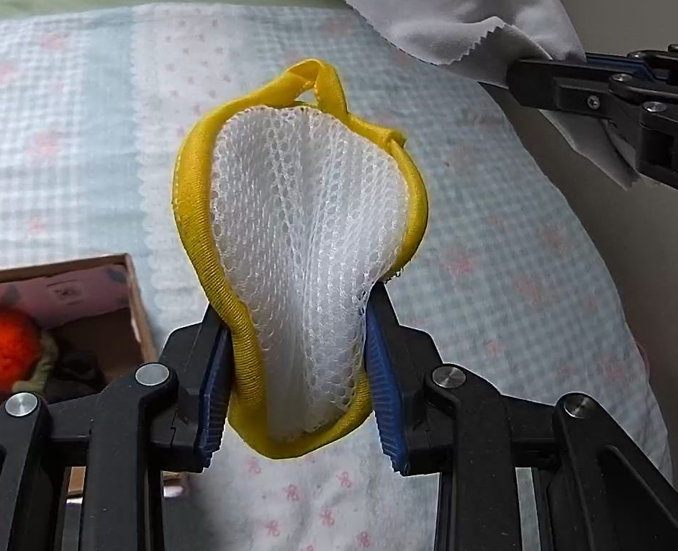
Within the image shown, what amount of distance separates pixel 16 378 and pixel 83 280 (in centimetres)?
9.9

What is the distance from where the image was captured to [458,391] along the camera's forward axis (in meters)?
0.082

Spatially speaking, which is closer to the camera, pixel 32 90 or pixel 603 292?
pixel 32 90

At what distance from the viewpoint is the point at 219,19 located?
55.1 cm

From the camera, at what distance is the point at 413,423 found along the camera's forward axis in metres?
0.079

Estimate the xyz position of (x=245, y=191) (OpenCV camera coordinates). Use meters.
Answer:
(-0.023, -0.020, 0.105)

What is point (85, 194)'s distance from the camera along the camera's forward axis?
0.396 metres

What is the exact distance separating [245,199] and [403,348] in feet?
0.167

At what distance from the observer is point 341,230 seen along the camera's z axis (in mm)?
120

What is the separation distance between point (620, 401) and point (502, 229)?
0.914 ft

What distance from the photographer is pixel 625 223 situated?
614mm

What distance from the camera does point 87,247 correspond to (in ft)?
1.236

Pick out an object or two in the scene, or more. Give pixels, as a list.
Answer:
- cardboard box (128, 295)

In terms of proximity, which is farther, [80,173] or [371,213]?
[80,173]

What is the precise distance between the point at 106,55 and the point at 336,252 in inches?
21.22

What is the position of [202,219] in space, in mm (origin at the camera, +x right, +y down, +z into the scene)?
(-31, -12, 96)

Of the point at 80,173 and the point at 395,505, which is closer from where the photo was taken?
the point at 395,505

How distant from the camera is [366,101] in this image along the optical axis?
0.556 m
